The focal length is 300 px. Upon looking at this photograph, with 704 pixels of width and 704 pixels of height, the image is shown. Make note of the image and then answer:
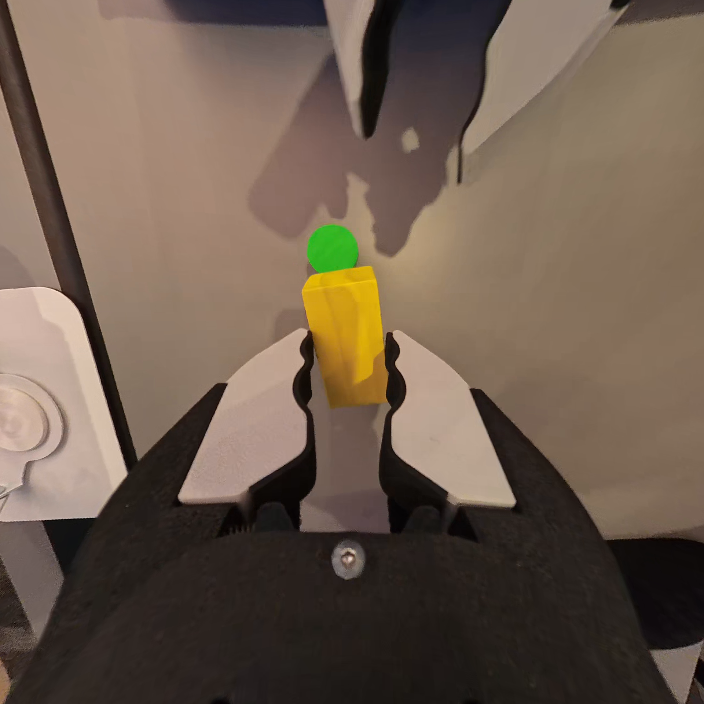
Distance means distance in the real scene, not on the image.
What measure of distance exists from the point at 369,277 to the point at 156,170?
215 mm

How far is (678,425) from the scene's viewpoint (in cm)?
26.5

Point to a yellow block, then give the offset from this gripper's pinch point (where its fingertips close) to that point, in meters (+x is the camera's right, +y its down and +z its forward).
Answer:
[343,304], offset (-0.003, -0.011, -0.024)

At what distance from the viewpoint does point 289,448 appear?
73 millimetres

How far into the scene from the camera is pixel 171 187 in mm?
227

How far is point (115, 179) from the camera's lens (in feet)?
0.743

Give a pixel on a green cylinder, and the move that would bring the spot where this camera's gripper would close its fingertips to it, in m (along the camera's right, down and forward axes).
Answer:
(332, 248), offset (-0.011, -0.055, 0.034)

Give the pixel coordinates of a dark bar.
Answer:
(57,228)

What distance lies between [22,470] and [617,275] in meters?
0.556

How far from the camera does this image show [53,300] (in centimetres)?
24.6

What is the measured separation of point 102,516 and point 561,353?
0.986 ft

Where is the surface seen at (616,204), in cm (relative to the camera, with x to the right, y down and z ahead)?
(20.0, -11.2, 22.3)

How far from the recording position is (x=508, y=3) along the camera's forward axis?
7.3 centimetres

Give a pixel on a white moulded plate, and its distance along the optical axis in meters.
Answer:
(41,400), 0.264 meters

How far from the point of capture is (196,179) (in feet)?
0.739

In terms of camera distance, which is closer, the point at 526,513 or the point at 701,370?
the point at 526,513

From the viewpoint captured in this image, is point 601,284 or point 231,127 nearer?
point 231,127

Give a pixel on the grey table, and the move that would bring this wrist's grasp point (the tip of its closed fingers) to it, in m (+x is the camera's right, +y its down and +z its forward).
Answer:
[552, 323], offset (0.168, -0.016, 0.101)

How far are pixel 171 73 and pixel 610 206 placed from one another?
33.5 cm

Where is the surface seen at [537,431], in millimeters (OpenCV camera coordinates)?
(169, 72, 269)

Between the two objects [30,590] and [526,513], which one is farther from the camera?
[30,590]

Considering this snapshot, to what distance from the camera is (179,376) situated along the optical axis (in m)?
0.264
